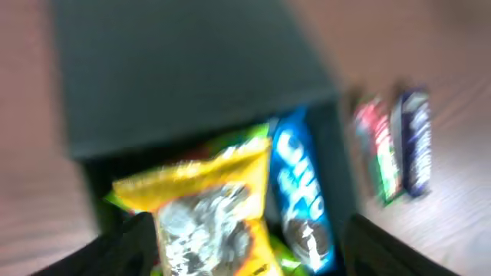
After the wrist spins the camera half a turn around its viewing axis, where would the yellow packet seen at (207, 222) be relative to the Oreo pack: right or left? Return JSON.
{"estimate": "right"}

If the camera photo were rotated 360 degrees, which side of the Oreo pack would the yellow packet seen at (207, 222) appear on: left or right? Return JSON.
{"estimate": "left"}

